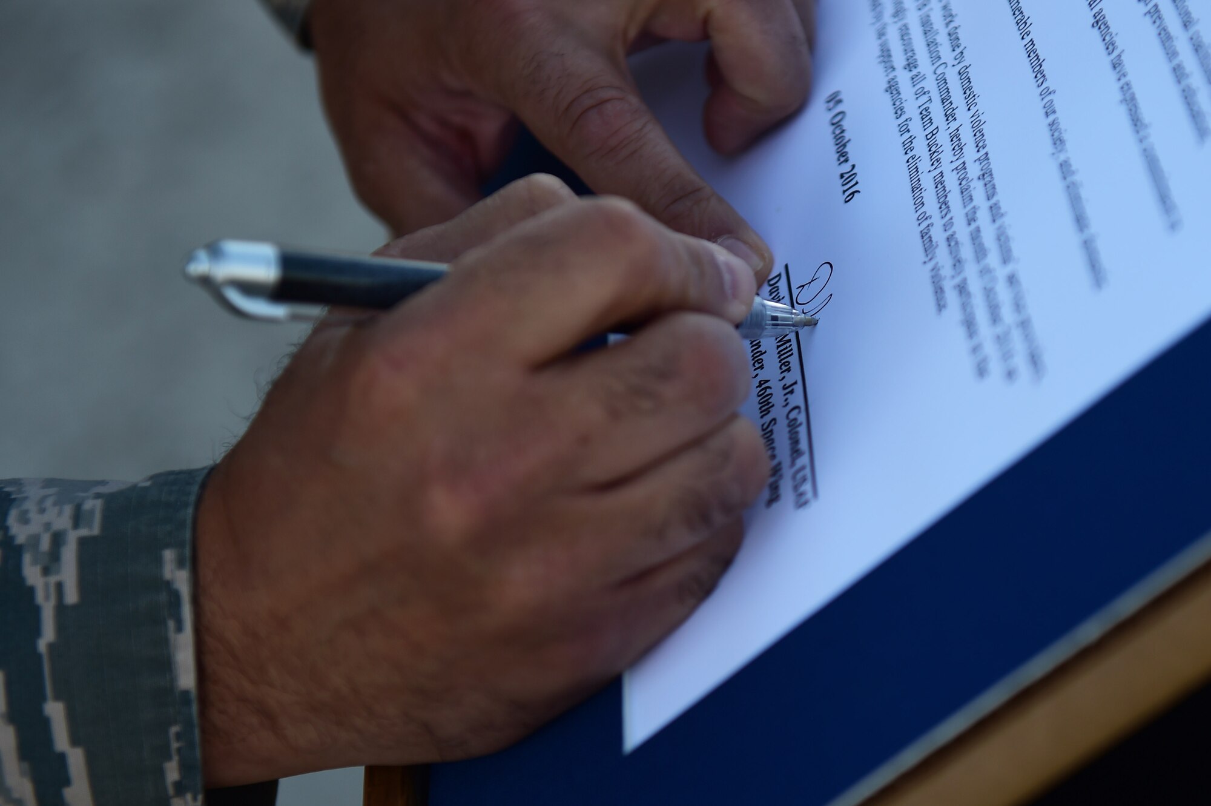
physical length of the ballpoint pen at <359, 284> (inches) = 5.4
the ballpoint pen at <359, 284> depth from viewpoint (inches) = 12.4
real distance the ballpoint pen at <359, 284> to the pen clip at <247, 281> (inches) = 1.3
